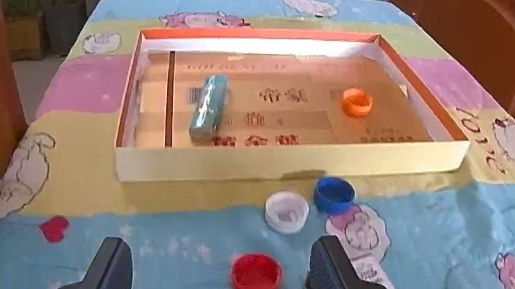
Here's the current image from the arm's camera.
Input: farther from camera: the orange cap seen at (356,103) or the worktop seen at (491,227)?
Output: The orange cap
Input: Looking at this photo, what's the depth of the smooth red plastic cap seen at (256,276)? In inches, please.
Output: ~10 inches
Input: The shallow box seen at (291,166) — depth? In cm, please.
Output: ~32 centimeters
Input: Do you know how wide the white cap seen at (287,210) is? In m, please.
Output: ~0.03 meters
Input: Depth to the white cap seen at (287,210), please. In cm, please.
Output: ~30 centimeters
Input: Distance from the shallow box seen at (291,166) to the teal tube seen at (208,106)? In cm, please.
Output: ~10 centimeters
